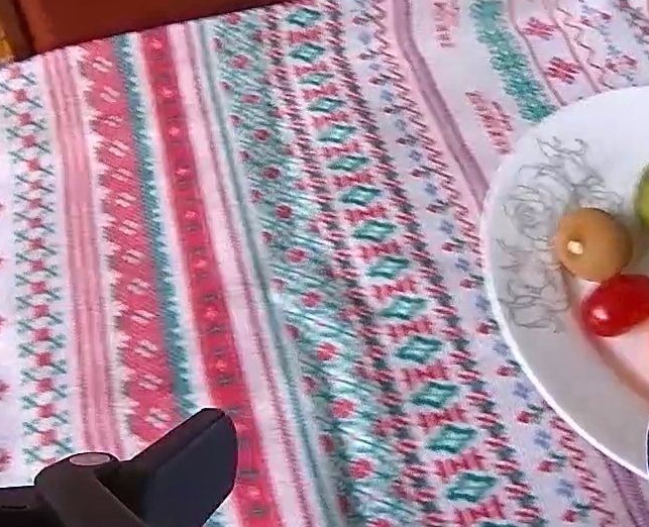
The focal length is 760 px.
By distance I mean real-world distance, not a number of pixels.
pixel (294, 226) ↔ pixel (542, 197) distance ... 10.0 centimeters
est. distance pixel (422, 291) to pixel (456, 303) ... 1.3 centimeters
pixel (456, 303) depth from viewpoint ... 27.3 centimeters
